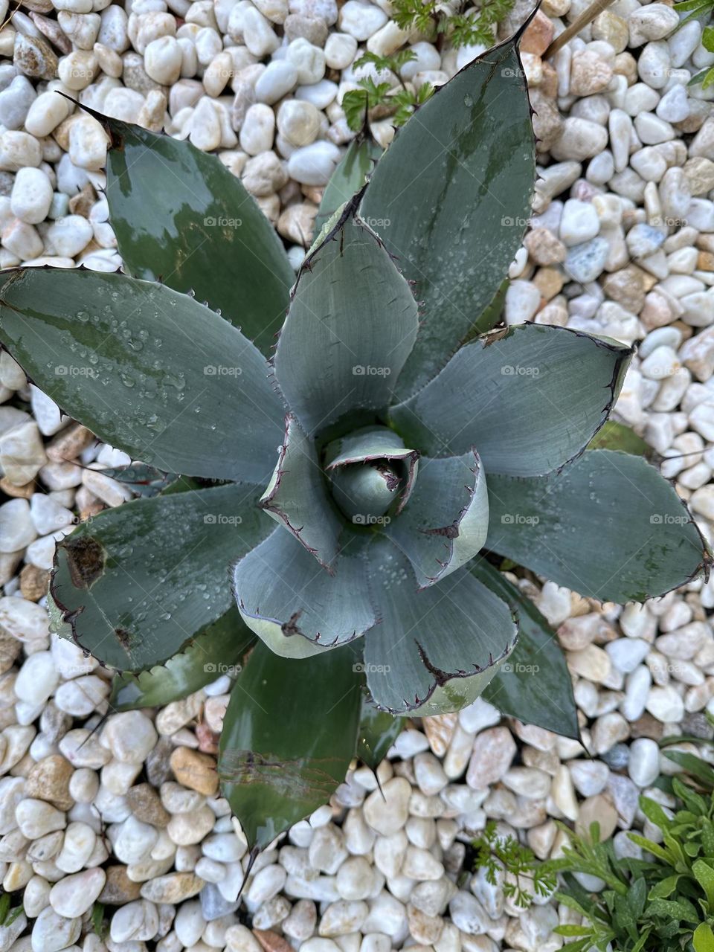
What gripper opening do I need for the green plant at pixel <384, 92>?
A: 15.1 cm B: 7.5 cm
B
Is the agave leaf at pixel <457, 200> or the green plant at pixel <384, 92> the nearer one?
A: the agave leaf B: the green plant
A
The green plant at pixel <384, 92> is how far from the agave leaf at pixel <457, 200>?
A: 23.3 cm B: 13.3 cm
A
